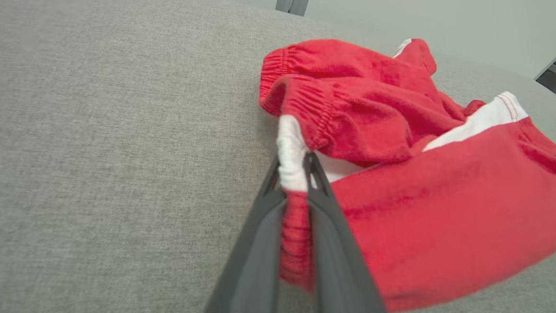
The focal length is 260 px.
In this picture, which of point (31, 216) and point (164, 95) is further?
point (164, 95)

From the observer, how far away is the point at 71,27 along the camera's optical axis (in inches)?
7.99

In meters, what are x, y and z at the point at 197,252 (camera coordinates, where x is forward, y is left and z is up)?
(0.126, 0.038, -0.046)

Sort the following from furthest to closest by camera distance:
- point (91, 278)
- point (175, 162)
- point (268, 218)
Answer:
point (175, 162) > point (91, 278) > point (268, 218)

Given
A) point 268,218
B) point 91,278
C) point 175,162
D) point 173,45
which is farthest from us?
point 173,45

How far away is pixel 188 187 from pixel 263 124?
68 millimetres

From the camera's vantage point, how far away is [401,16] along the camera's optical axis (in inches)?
25.67

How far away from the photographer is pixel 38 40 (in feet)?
0.608

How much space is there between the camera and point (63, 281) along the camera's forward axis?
108 mm

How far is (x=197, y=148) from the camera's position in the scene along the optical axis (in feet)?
0.520

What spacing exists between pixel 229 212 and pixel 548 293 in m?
0.218

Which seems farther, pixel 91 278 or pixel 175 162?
pixel 175 162

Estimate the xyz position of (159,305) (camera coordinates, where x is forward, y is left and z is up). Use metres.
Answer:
(0.112, 0.050, -0.063)

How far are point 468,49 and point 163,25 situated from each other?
0.902 m

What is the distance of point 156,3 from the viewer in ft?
0.862

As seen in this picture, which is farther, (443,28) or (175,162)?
(443,28)

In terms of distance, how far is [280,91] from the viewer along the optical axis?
0.144 meters

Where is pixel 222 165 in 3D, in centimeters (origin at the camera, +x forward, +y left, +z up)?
(15.6, 3.2, -0.5)

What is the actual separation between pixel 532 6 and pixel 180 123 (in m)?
1.034

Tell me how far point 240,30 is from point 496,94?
348 mm

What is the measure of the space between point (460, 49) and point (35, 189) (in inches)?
38.97

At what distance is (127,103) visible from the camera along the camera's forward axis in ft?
0.547

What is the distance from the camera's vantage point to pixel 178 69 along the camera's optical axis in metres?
0.198
